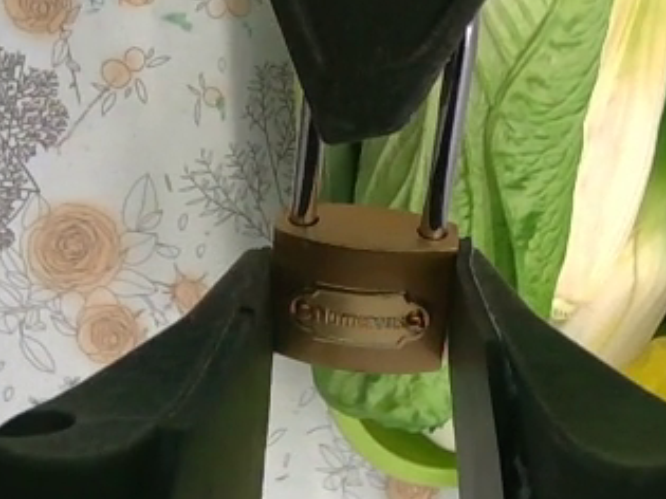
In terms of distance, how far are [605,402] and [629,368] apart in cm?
28.0

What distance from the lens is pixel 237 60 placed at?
0.363 meters

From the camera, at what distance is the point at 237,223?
38.0cm

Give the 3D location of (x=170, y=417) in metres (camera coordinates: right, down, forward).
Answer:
(-0.015, 0.015, 0.079)

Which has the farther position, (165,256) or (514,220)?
(165,256)

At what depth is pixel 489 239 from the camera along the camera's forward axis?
0.261 metres

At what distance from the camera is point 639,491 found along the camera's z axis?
1.87 inches

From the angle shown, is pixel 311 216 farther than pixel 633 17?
No

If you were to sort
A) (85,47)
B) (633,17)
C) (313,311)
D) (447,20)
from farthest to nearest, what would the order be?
(85,47)
(633,17)
(313,311)
(447,20)

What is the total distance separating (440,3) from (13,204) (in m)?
0.292

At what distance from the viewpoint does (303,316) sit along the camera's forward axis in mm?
139

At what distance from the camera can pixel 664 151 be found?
32.5 cm

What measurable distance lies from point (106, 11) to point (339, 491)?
0.253 m

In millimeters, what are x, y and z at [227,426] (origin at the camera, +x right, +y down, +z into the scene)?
(-12, 20, 98)

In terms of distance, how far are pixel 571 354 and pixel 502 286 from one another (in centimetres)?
2.8

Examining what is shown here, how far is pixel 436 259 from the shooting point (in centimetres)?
13.5

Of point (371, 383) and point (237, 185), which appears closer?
point (371, 383)

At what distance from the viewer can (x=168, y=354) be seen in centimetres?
9.8

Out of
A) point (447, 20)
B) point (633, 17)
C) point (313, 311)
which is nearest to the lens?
point (447, 20)

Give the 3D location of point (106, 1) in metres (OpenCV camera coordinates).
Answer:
(-0.095, -0.104, 0.343)

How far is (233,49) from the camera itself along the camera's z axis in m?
0.361

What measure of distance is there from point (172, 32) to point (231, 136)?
52 mm

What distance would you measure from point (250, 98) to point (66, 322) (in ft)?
0.414
